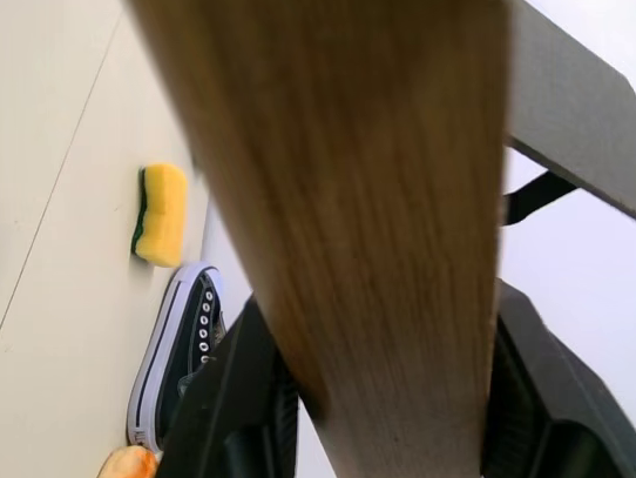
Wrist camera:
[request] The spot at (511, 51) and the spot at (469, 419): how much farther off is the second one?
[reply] 2.8 cm.
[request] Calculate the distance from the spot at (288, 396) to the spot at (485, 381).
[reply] 2.8 cm.
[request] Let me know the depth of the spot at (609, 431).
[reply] 5.6 cm.
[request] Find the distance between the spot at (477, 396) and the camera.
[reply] 6.4 cm.
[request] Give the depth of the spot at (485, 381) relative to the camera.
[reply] 6.2 cm.
